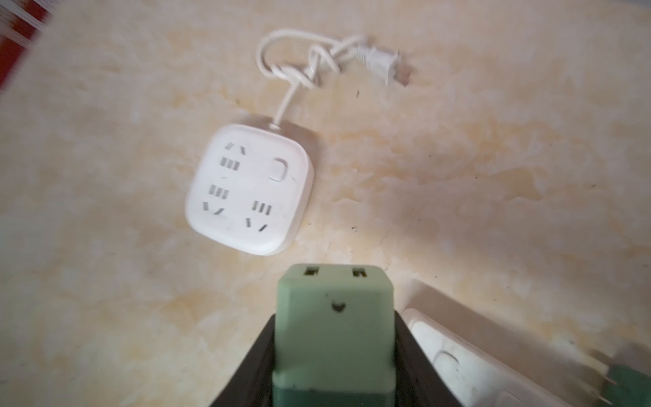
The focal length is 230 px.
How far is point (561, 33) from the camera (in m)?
0.22
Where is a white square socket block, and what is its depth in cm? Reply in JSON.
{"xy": [254, 177], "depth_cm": 19.5}
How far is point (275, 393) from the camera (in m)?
0.07
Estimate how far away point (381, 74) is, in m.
0.22
